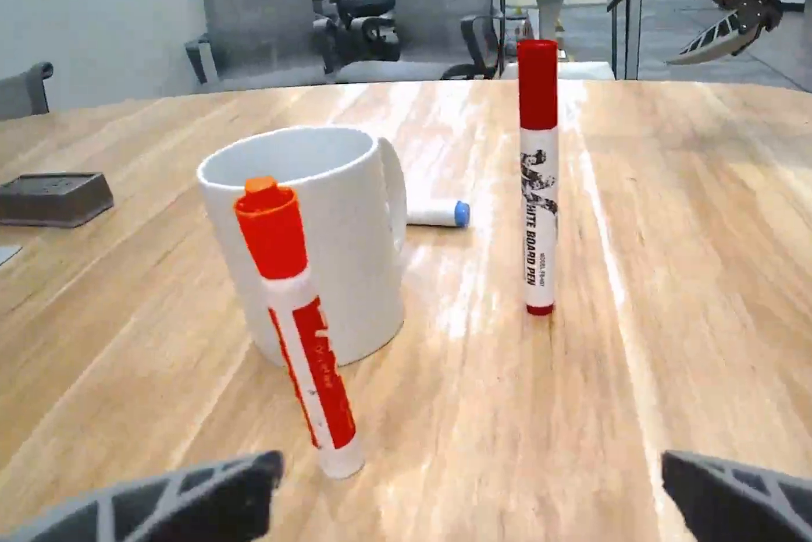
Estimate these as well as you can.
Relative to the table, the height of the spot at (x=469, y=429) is zero centimetres.
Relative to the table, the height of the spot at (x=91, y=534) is eleven centimetres.
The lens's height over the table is eighteen centimetres.
